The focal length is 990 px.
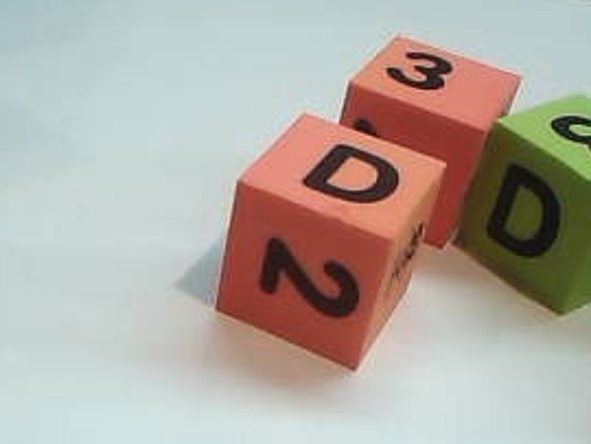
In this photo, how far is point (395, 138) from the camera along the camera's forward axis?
1.172 feet

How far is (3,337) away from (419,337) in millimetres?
132

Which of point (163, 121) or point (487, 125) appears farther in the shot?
point (163, 121)

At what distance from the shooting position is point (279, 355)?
30.6 centimetres

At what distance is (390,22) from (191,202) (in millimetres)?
213

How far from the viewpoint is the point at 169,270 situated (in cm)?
33.1

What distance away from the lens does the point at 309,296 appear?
0.30 meters

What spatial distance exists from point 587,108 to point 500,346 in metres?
0.10

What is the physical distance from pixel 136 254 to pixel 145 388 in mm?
65

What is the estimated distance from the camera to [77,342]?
0.29 metres

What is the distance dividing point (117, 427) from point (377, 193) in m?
0.10

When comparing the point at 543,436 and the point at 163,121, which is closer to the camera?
the point at 543,436

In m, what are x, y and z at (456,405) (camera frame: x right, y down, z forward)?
(0.049, 0.056, 0.303)

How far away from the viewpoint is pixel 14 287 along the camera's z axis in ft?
1.01

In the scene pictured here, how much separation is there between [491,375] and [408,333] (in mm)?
29

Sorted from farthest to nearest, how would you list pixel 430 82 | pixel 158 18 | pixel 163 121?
pixel 158 18 > pixel 163 121 > pixel 430 82

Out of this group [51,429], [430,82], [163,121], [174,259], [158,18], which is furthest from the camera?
[158,18]

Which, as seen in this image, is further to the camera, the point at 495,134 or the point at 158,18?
the point at 158,18

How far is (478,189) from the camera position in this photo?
362mm

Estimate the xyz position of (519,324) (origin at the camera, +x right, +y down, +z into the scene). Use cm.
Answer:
(7.6, 3.5, 34.1)

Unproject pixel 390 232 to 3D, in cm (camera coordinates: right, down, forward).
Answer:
(2.6, 0.3, 28.0)

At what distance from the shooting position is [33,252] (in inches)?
12.83

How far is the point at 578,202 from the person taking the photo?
0.33 metres
